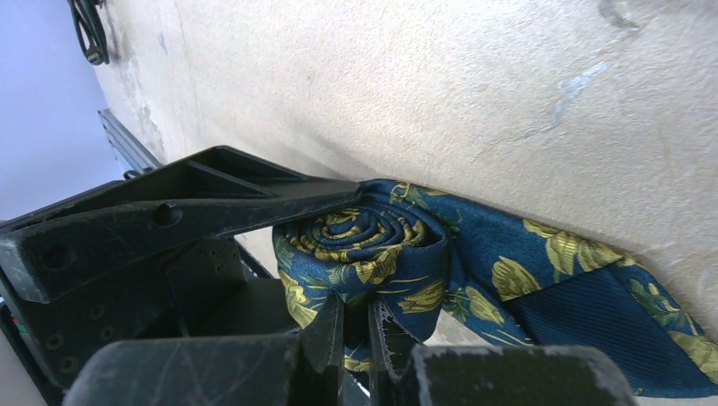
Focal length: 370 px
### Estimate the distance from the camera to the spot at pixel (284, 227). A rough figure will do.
164 millimeters

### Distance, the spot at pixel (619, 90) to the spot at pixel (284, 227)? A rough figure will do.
130 millimeters

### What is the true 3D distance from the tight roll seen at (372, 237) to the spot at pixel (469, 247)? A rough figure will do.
39 millimeters

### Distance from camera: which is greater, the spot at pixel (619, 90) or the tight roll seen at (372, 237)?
the tight roll seen at (372, 237)

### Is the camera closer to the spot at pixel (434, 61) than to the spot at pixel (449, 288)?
yep

